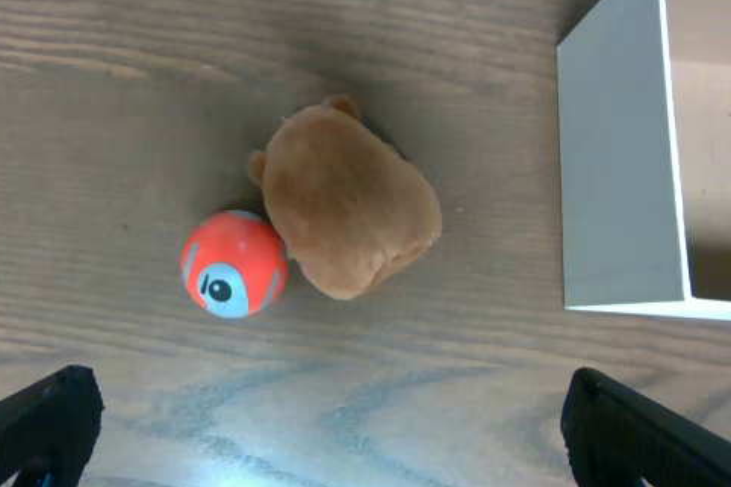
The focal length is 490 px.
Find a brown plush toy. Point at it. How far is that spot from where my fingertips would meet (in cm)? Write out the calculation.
Where the fingertips would meet: pixel (319, 394), depth ~ 9.5 cm
Brown plush toy: pixel (348, 197), depth ~ 23.2 cm
Ahead = object depth - fingertip depth = 23.2 - 9.5 = 13.7 cm
Right of the fingertips ~ 1.2 cm
Down from the fingertips ~ -4.4 cm
Straight-line distance = sqrt(ahead**2 + right**2 + down**2) = sqrt(13.7**2 + 1.2**2 + (-4.4)**2) = 14.4 cm
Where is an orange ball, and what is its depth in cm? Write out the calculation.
Position in the image: (232, 259)
Edge pixels: (203, 224), (265, 304)
Size in pixels = sqrt((265 - 203)**2 + (304 - 224)**2) = 101 px
Actual size ~ 5.4 cm
Depth = focal length * actual size / size in pixels = 490 * 5.4 / 101 = 26.2 cm
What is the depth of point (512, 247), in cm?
31.9
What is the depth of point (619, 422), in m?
0.077
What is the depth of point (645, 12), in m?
0.251
